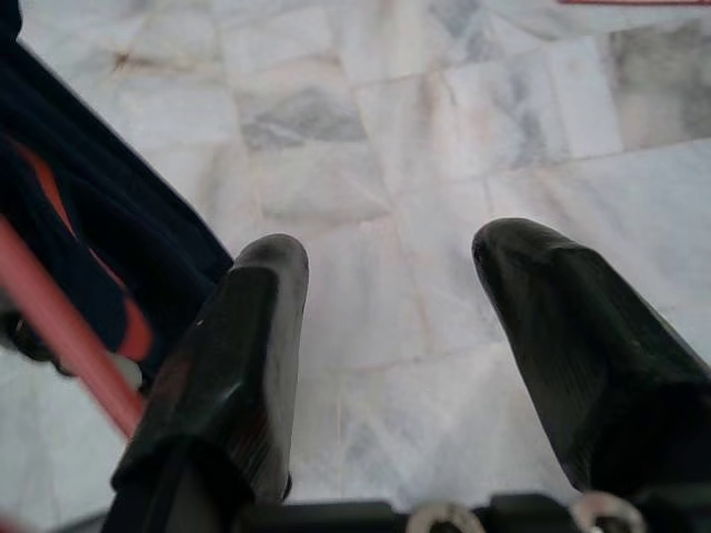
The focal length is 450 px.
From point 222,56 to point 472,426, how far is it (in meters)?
0.92

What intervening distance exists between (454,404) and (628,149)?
2.046 feet

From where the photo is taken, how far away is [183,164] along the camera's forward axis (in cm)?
91.0

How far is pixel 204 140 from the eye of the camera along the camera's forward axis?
3.051 feet

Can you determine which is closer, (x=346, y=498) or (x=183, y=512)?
(x=183, y=512)

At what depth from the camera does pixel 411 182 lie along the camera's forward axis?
89.0 cm

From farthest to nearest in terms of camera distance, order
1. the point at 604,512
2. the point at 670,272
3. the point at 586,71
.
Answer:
the point at 586,71 → the point at 670,272 → the point at 604,512

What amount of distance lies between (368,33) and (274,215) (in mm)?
498

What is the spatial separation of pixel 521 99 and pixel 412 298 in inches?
19.77

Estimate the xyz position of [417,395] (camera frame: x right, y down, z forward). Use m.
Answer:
(0.101, 0.219, 0.752)

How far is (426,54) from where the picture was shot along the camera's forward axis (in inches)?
39.45

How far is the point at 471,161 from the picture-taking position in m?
0.90

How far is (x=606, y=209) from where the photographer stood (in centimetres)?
86.2

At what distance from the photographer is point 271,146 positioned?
92.3cm

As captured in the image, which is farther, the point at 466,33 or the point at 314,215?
the point at 466,33

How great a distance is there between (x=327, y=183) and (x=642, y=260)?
0.61 meters

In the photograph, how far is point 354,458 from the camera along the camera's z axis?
0.72 m

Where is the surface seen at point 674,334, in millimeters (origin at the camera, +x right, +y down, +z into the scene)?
(44, 10, 62)

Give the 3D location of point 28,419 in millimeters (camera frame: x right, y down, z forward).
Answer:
(-554, 261, 763)

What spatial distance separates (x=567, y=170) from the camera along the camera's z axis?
0.89 meters

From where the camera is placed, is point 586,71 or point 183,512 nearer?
point 183,512

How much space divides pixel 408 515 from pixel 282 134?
938 mm

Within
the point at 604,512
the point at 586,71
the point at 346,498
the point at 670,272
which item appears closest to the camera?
the point at 604,512
